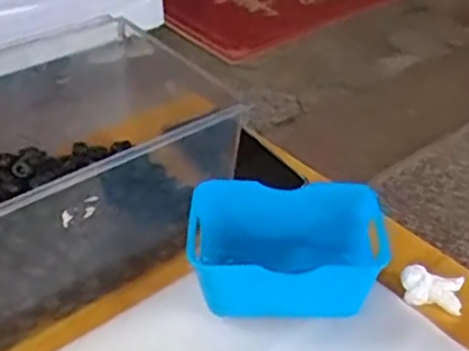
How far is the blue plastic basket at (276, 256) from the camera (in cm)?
52.6
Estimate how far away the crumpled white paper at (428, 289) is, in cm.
55.7
